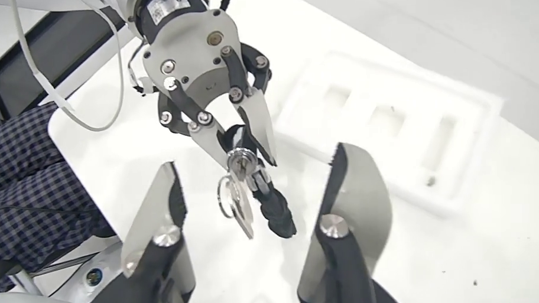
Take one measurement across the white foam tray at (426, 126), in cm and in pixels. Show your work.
Physical size ≈ 31.2 cm
Opposite edges: (295, 87), (481, 161)
Apparent size = √((481 − 295)² + (161 − 87)²) = 200 px
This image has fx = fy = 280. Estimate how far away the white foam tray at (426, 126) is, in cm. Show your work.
Distance = focal length × physical size / apparent size = 280 × 31.2 / 200 = 43.7 cm
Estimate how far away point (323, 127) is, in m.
0.469
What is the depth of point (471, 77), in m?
1.072
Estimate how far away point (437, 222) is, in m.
0.419
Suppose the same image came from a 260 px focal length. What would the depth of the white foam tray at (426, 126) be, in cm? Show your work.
Distance = focal length × physical size / apparent size = 260 × 31.2 / 200 = 40.6 cm
